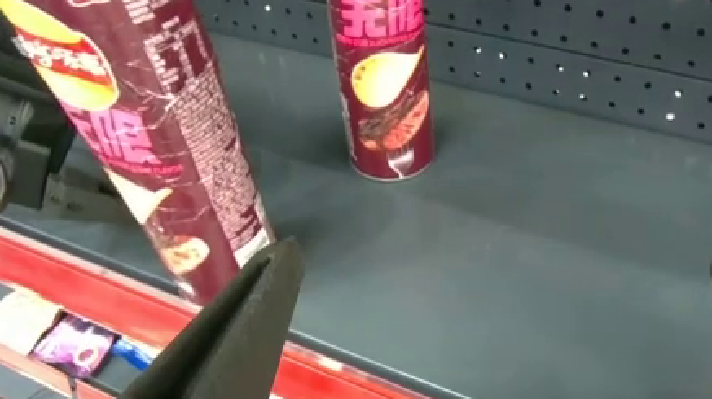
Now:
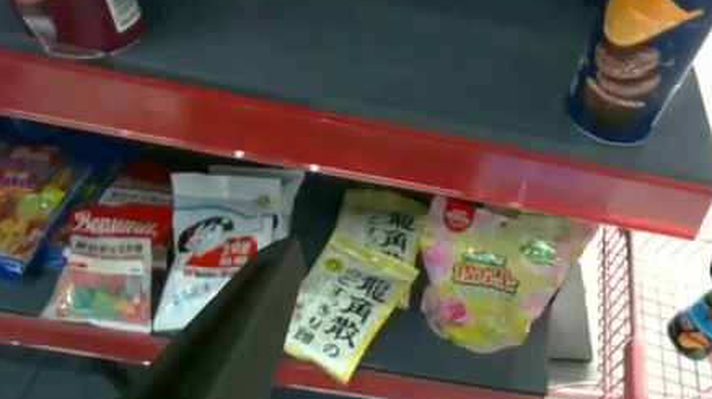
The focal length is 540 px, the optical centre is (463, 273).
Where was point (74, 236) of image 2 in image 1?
hidden
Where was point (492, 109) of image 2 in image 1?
out of view
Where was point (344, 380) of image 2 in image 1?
out of view
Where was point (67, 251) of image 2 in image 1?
hidden
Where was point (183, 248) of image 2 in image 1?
hidden
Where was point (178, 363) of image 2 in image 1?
on the gripper
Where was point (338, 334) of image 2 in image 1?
out of view
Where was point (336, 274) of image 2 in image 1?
out of view
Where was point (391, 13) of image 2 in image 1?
[546, 264]
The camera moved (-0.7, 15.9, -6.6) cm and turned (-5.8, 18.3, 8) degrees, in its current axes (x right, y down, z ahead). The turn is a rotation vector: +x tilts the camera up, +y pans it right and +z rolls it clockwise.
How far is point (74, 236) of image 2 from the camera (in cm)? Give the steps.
Match in image 1: hidden, so can't triangulate
Depth ≈ 68.6 cm
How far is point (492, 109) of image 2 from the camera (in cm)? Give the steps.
Match in image 1: out of view, so can't triangulate
Depth ≈ 35.9 cm
